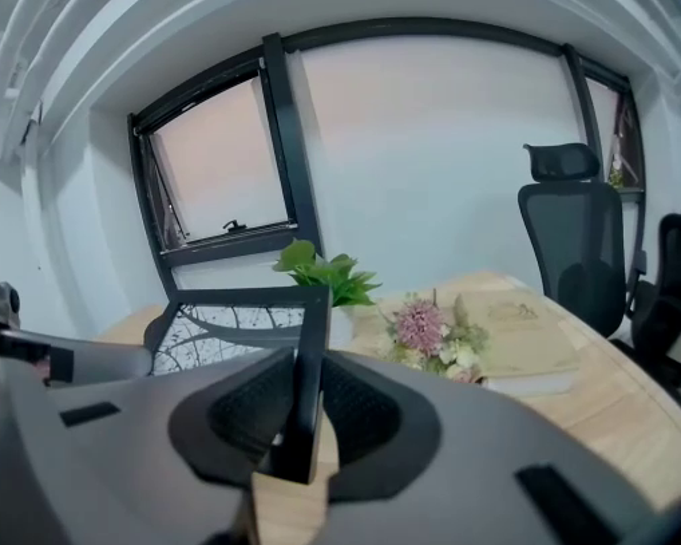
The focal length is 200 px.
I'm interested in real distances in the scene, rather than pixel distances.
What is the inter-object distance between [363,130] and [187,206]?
1.002m

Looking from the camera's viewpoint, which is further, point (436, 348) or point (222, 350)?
point (436, 348)

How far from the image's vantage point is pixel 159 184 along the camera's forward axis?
0.812 meters

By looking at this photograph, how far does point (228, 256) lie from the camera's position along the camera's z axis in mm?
867

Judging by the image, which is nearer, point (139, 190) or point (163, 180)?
point (139, 190)

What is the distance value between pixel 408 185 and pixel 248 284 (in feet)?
2.892

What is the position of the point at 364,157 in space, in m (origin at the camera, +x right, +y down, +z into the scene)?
(0.106, -0.460, 0.742)

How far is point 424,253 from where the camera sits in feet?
2.877

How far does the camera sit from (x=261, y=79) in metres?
0.570

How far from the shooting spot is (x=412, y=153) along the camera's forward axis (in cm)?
72.8

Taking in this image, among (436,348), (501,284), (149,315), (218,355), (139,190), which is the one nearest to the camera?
(218,355)

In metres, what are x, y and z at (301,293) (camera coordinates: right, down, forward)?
(-0.025, 0.014, 0.130)

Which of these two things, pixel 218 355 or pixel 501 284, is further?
pixel 501 284

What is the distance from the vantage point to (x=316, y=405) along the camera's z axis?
0.105 m

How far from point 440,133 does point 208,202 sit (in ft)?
3.824

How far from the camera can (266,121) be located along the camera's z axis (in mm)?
730

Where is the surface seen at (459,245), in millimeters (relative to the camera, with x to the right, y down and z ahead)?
(540, -112, 857)

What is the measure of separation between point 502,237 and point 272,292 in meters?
1.090

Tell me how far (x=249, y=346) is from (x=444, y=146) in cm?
95.5

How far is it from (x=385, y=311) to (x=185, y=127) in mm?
1272

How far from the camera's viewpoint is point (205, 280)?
965 mm

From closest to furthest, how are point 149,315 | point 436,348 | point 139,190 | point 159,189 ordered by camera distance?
point 436,348 < point 149,315 < point 139,190 < point 159,189

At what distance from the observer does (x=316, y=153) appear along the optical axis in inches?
29.13
